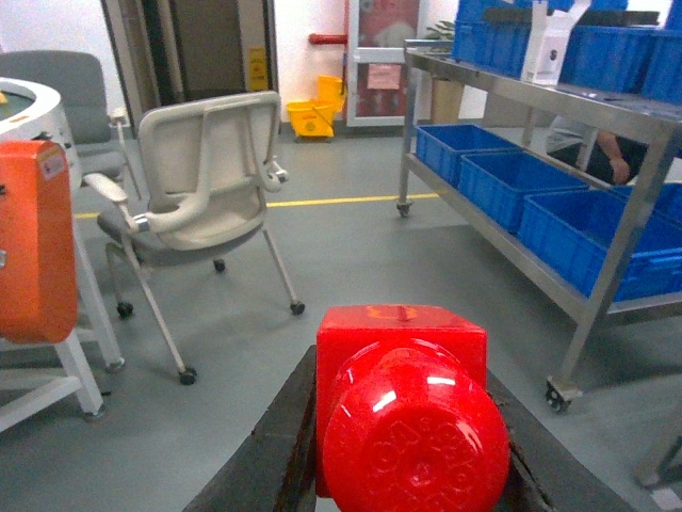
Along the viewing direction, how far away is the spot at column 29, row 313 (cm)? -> 89
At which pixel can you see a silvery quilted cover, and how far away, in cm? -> Not in this picture
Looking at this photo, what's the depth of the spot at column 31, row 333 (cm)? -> 91
